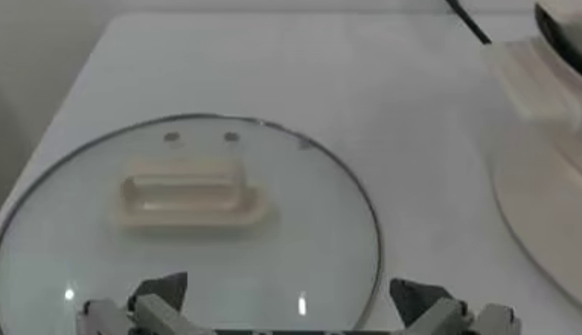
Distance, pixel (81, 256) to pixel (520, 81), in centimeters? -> 30.6 cm
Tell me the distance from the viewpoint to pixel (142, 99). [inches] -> 19.2 in
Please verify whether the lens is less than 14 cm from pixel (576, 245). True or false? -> False
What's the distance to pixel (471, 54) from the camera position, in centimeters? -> 57.4 cm
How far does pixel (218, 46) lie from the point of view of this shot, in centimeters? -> 57.2 cm
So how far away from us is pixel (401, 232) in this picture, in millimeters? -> 379 mm
